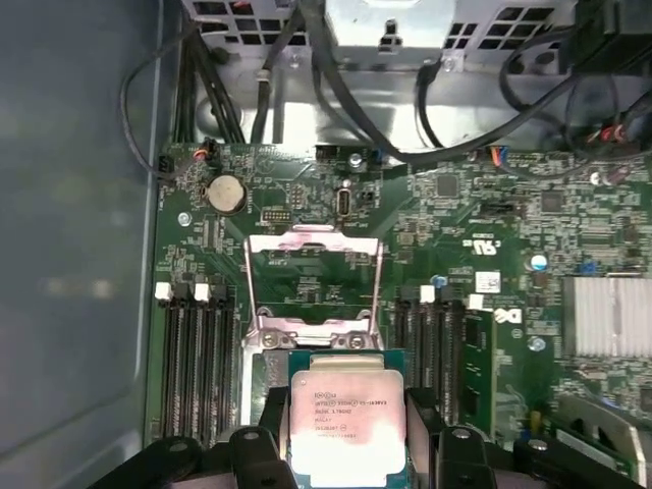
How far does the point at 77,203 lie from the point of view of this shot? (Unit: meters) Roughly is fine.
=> approx. 0.16 meters
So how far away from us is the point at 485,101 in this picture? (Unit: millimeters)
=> approx. 243 millimeters
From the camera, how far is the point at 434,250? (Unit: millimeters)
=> approx. 223 millimeters
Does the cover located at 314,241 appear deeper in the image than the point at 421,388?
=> yes
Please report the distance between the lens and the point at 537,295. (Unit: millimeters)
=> approx. 219 millimeters
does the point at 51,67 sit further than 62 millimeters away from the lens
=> yes
